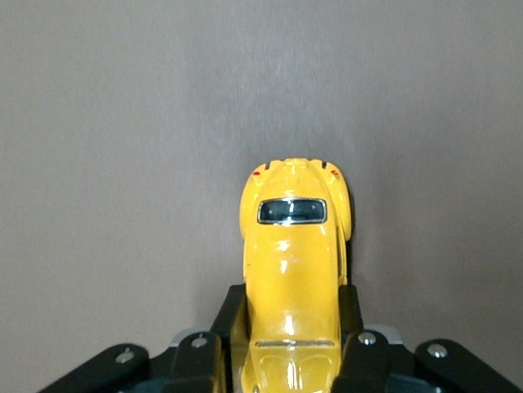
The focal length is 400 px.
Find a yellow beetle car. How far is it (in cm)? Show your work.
Location: (295, 226)
Endpoints: (245, 282), (346, 282)
Apparent size = 346 - 245 = 101 px
Actual size: about 3.9 cm
Depth = focal length * actual size / apparent size = 400 * 3.9 / 101 = 15.4 cm
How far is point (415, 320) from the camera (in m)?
0.18
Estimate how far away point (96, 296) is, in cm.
18.6
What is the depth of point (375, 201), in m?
0.18
